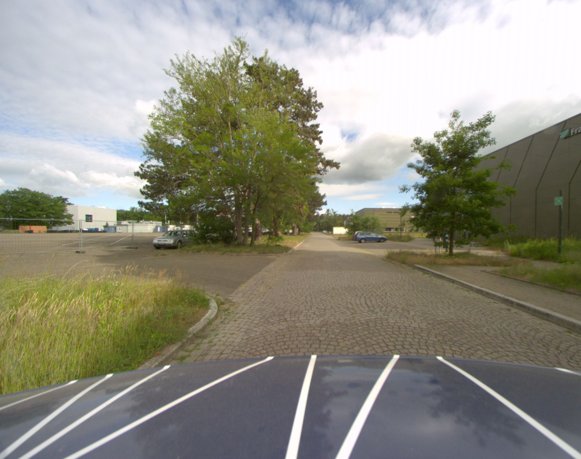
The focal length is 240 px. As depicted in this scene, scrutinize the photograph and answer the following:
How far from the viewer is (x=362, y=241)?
106ft

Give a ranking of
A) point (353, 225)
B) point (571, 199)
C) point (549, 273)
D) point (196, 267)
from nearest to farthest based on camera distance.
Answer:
point (549, 273), point (196, 267), point (571, 199), point (353, 225)

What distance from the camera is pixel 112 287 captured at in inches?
217

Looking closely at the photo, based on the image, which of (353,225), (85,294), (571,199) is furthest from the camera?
(353,225)

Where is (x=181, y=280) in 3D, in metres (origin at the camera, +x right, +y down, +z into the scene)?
(-3.51, 1.67, 8.44)

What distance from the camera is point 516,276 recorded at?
703 cm

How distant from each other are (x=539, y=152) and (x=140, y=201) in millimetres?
34556

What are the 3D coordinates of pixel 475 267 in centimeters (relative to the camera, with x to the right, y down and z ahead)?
(776, 159, 942)

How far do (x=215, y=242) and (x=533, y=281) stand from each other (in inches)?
753

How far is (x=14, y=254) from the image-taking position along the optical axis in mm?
16185

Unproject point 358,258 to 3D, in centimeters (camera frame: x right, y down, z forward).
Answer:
(413, 174, 1427)

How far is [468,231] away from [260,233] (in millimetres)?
20018

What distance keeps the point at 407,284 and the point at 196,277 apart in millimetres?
7110

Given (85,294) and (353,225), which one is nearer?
(85,294)

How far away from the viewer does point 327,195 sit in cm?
5372

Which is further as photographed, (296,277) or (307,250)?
(307,250)

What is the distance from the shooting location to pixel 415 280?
7927mm

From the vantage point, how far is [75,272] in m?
10.1

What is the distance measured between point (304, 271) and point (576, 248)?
15670 mm

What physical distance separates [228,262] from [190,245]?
23.0 ft

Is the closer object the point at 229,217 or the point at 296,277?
the point at 296,277

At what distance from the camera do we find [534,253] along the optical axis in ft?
39.7

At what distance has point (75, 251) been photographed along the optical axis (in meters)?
18.3
